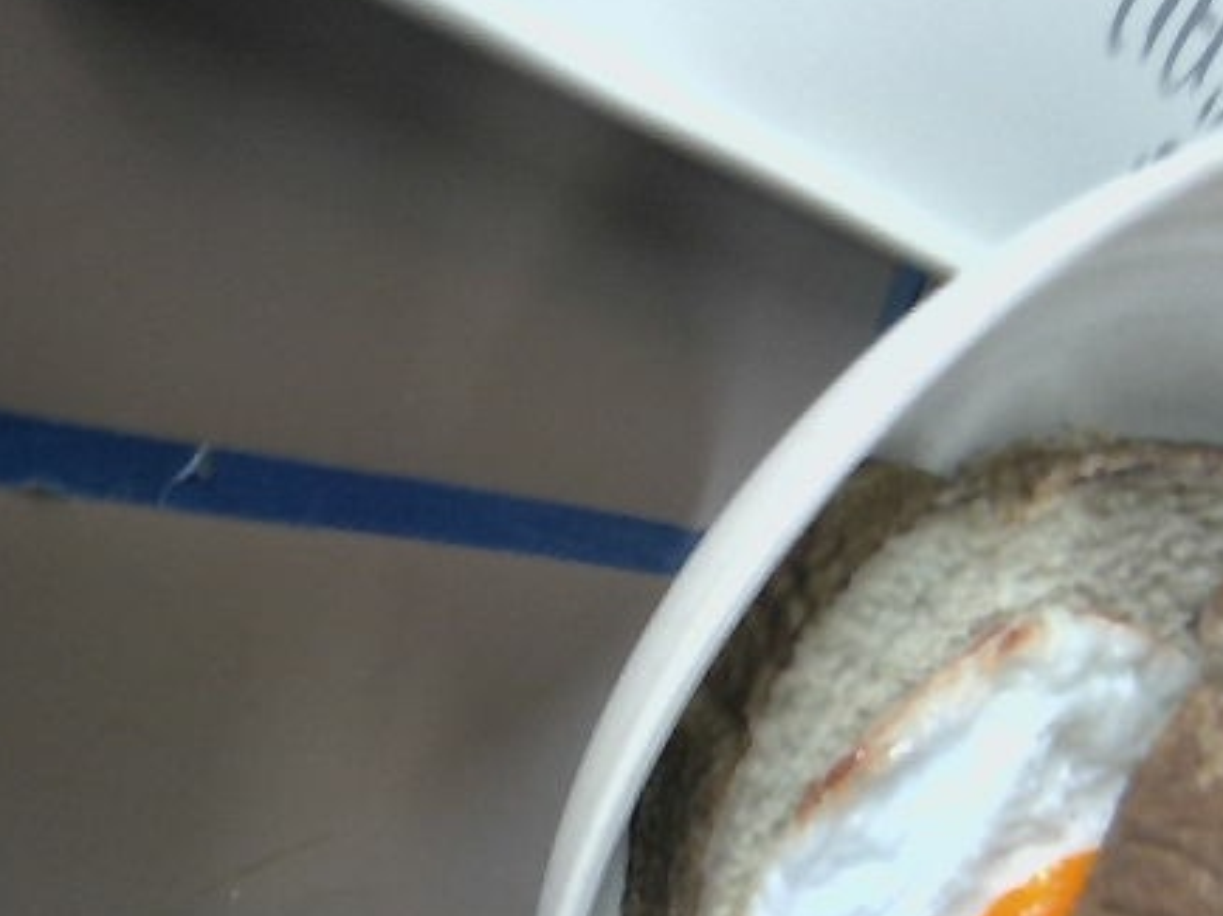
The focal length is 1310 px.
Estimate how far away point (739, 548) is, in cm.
15.2
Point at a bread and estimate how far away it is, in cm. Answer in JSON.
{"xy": [1131, 531], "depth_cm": 17.4}
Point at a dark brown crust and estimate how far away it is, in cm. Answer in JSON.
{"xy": [1218, 807], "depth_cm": 17.1}
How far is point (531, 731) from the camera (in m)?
0.243
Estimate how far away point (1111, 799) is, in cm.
18.0
